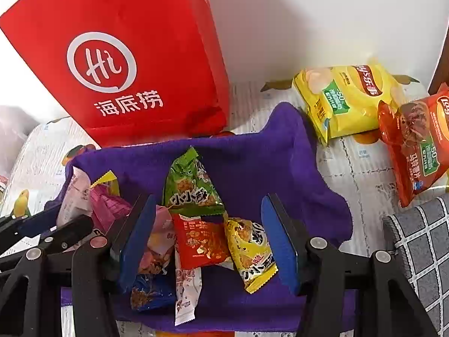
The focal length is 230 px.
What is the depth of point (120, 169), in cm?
30.4
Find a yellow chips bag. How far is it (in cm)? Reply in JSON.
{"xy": [342, 97], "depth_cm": 24.7}
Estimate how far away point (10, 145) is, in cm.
42.9
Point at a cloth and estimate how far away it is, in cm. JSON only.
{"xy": [275, 160], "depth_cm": 26.0}
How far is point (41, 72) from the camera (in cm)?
22.6
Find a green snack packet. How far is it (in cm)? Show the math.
Pixel: (190, 193)
Endpoints: (172, 162), (199, 215)
Span in the image = sqrt((199 - 172)**2 + (215 - 162)**2) = 59 px
Physical span ~ 6.5 cm
Distance from the camera = focal length * physical span / span in the image = 230 * 6.5 / 59 = 25.3 cm
